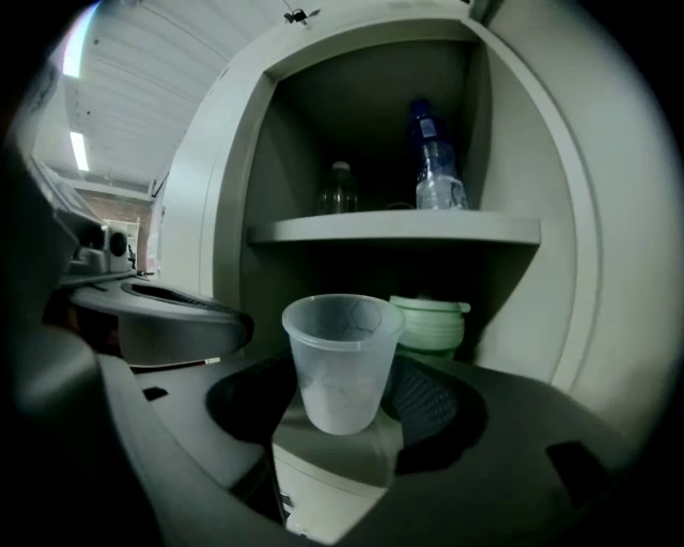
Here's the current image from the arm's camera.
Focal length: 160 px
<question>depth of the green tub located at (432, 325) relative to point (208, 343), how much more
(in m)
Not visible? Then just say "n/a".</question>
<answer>About 0.053 meters.</answer>
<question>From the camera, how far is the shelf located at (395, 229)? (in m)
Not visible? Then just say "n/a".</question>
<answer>Approximately 0.117 meters.</answer>
